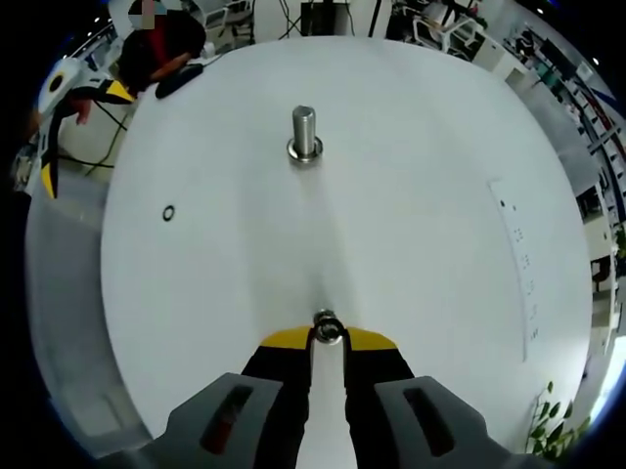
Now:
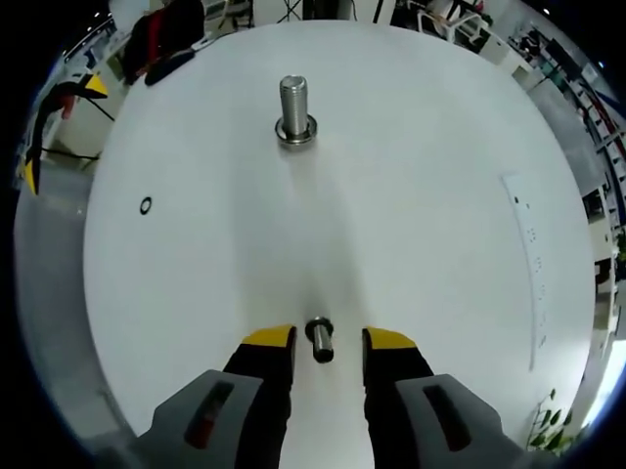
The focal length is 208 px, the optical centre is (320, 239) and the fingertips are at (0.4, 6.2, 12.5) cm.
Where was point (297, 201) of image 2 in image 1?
[306, 212]
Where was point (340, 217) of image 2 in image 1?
[342, 225]
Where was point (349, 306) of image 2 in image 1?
[350, 308]
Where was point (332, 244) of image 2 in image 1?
[333, 252]
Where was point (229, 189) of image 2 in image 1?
[246, 200]
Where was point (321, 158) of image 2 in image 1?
[325, 173]
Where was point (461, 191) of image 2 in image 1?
[449, 198]
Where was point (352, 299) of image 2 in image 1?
[352, 301]
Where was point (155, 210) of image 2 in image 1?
[177, 218]
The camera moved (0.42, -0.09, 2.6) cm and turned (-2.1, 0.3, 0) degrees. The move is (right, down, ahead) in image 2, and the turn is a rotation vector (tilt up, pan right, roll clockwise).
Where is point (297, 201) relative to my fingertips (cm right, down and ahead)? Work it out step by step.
In image 1: (306, 212)
Lens distortion: small
Without the rotation = (306, 212) rotated by (2.1, -0.3, 0) degrees = (305, 204)
Shift in x = 305 - 297 = 8 px, too small to triangulate
Estimated depth ≈ 16.2 cm
Right of the camera = (x - centre x) × depth / focal length = (297 - 320) × 16.2 / 208 = -1.8 cm
Down from the camera = (y - centre y) × depth / focal length = (201 - 239) × 16.2 / 208 = -3.0 cm
From the fingertips = (right, down, depth) - fingertips = (-1.8, -3.0, 16.2) - (0.4, 6.2, 12.5) = (-2.2, -9.2, 3.7) cm
Between the fingers? no
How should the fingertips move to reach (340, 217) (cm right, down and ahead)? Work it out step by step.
In image 1: (342, 225)
Lens distortion: small
Without the rotation = (342, 225) rotated by (2.1, -0.3, 0) degrees = (341, 217)
Shift in x = 341 - 340 = 1 px, too small to triangulate
Estimated depth ≈ 16.0 cm
Right of the camera = (x - centre x) × depth / focal length = (340 - 320) × 16.0 / 208 = 1.5 cm
Down from the camera = (y - centre y) × depth / focal length = (217 - 239) × 16.0 / 208 = -1.7 cm
From the fingertips = (right, down, depth) - fingertips = (1.5, -1.7, 16.0) - (0.4, 6.2, 12.5) = (1.1, -7.9, 3.5) cm
Between the fingers? no
